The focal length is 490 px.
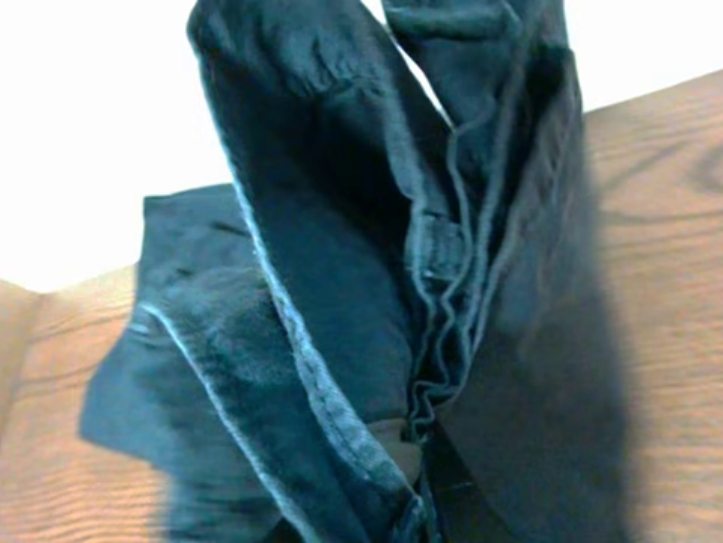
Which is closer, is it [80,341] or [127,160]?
[127,160]

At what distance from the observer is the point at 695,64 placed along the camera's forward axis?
1.322 feet

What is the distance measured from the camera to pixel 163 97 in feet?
1.386

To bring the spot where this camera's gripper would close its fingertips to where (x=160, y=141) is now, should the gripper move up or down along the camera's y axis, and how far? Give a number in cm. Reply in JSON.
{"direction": "up", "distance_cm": 15.5}

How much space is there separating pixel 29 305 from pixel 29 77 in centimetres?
42.0

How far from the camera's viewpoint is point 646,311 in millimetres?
354

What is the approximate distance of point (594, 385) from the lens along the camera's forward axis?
351 millimetres

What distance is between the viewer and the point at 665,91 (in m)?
0.417

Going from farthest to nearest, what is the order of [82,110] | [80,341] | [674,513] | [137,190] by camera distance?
[80,341], [137,190], [82,110], [674,513]

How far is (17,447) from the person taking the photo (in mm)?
613

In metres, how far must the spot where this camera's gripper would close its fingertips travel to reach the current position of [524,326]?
0.321

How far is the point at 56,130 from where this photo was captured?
1.488 ft

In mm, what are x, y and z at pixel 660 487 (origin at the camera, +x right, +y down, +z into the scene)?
(197, 143, 308)

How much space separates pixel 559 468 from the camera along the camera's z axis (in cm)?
34.0

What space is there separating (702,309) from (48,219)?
65.0 cm

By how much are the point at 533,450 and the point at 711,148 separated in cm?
28.2

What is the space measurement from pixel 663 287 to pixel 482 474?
0.645 ft

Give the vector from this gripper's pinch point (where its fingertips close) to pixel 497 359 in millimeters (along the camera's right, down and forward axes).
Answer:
(106, 37, 295)

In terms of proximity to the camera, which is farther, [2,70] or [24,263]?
[24,263]

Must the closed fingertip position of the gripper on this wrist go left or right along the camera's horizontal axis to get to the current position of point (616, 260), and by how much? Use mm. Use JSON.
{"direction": "right", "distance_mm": 200}

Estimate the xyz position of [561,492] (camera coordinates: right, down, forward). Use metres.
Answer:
(0.140, 0.155, 0.334)

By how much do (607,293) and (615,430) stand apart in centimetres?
10.4

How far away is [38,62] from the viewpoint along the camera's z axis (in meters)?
0.390

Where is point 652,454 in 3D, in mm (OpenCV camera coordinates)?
(197, 124, 317)

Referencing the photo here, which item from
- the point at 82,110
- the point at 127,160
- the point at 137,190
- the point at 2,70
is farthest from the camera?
the point at 137,190

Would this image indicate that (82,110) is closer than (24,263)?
Yes

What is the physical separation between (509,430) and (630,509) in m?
0.092
